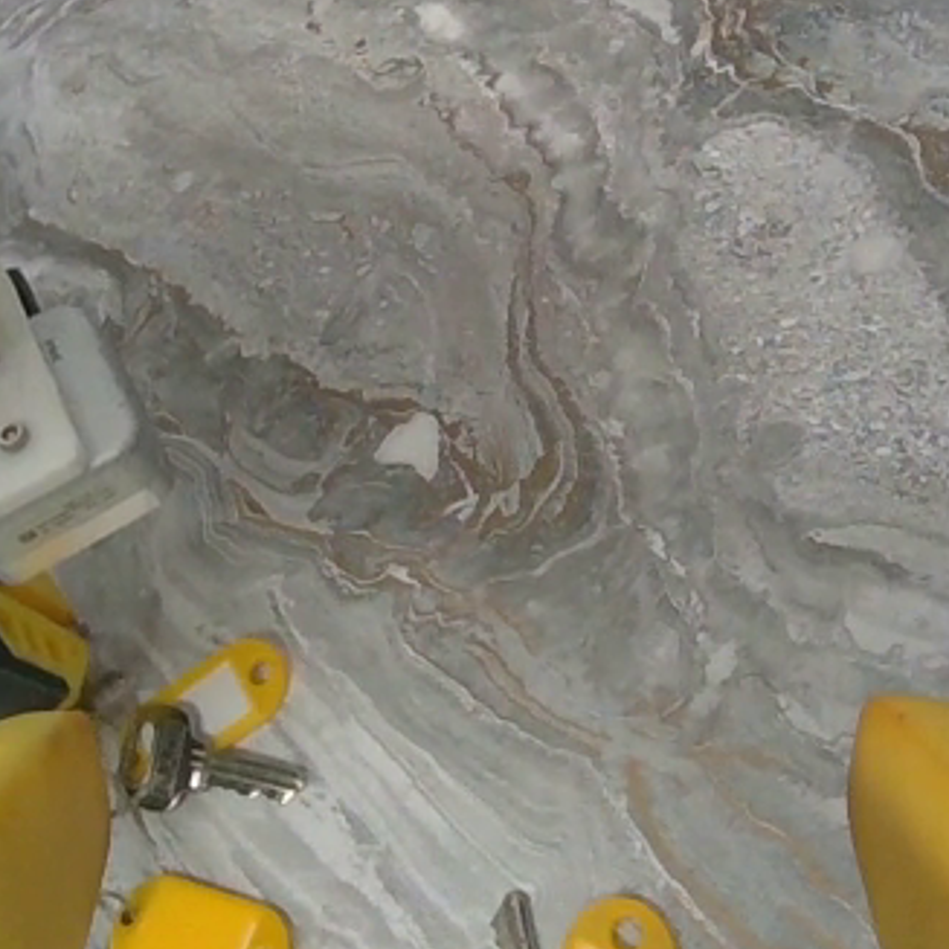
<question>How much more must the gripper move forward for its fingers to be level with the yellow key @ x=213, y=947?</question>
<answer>3.7 inches</answer>
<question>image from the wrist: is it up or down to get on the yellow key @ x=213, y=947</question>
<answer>Down</answer>
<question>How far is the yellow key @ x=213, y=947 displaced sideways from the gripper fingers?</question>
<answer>Left by 2.2 inches</answer>
